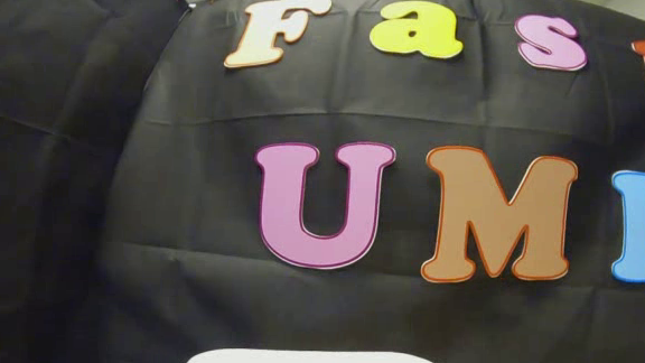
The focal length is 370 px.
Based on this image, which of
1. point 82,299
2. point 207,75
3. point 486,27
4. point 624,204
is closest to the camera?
point 624,204

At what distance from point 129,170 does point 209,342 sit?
53.2 centimetres

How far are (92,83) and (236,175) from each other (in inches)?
17.42

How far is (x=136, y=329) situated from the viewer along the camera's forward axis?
29.37 inches

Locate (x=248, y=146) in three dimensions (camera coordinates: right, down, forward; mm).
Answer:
(-168, -95, 792)

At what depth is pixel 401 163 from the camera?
2.264 feet

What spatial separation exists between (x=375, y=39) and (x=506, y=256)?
0.649 m

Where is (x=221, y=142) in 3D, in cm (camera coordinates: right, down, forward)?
(-23.8, -11.1, 81.4)

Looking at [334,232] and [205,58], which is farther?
[205,58]

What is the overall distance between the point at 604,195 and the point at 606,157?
0.100 m

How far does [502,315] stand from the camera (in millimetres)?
601

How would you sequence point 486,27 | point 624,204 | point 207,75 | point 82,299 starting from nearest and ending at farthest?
point 624,204 < point 82,299 < point 486,27 < point 207,75

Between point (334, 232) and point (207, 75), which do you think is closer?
point (334, 232)

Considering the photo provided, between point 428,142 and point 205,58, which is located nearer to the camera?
point 428,142

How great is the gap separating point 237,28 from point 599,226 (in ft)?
3.580

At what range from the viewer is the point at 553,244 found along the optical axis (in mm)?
597

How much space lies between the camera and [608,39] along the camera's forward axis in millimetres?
671

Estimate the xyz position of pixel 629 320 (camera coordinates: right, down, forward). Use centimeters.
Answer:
(68.5, 30.7, 50.6)

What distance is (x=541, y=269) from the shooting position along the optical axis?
59.7 cm

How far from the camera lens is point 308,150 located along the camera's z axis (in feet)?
2.437

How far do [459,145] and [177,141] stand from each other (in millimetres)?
659

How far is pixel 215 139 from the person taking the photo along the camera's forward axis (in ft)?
2.696

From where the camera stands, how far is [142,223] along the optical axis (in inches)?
31.52
